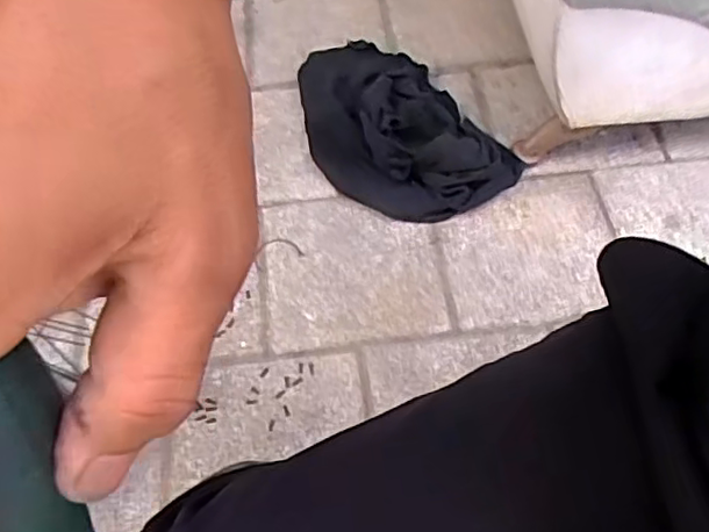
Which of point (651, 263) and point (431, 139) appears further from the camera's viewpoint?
point (431, 139)

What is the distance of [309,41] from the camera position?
4.055ft

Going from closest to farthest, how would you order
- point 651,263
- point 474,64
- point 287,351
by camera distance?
point 651,263, point 287,351, point 474,64

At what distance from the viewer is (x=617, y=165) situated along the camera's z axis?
110.0cm

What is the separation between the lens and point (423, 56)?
47.96 inches

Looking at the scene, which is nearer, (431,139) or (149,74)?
(149,74)

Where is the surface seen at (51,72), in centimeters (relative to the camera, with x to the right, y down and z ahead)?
(-6.4, -4.1, 14.9)

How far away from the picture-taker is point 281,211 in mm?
1064

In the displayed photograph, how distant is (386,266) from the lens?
1008mm

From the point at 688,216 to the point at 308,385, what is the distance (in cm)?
60.9

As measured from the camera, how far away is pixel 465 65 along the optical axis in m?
1.237

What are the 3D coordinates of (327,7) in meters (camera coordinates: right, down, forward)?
(-0.048, -0.456, 1.259)

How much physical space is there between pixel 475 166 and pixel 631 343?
24.29 inches

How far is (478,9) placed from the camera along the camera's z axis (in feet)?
4.164

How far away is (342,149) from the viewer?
1.099 metres

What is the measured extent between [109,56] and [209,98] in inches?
0.91

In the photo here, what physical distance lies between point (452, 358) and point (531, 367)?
500mm

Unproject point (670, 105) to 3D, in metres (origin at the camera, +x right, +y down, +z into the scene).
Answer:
(0.439, -0.224, 1.003)

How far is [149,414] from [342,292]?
81.9 cm

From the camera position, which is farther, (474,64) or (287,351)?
(474,64)

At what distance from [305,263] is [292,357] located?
14.4cm

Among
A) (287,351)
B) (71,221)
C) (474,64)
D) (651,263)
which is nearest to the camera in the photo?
(71,221)

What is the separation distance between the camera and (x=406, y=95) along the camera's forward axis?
1.095 meters
